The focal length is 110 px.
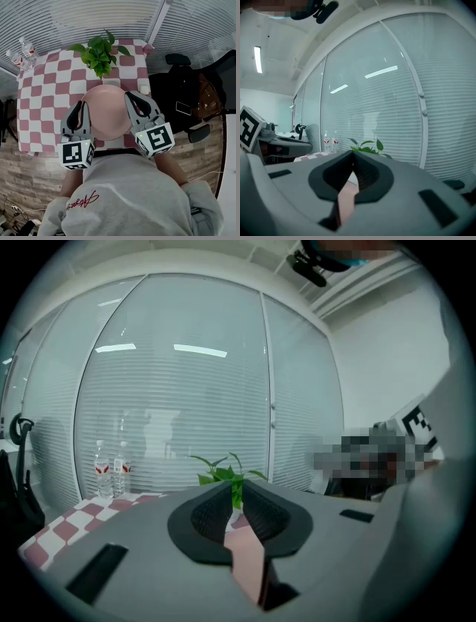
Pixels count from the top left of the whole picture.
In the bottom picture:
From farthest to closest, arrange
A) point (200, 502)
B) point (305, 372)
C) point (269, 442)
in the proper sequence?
1. point (305, 372)
2. point (269, 442)
3. point (200, 502)

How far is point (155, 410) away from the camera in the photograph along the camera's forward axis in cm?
42.5

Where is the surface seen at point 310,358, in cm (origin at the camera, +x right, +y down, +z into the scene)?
(67.7, -64.6, 82.2)

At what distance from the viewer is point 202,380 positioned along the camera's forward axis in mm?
497

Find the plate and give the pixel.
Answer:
(249, 553)

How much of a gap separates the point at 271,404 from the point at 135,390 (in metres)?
0.689

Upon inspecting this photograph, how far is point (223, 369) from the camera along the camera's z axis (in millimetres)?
532

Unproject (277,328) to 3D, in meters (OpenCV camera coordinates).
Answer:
(0.326, -0.794, 0.691)

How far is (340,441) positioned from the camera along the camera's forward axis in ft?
3.225

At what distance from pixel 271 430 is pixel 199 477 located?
17.23 inches

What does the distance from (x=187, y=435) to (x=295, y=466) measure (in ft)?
2.244

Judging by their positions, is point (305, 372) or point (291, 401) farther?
point (305, 372)

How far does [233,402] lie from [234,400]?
0.58 inches

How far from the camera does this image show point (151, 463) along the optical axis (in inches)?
16.18

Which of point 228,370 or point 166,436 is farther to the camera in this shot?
point 228,370

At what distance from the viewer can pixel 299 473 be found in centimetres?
70.4

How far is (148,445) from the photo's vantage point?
0.411m

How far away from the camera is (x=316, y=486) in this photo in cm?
79.9
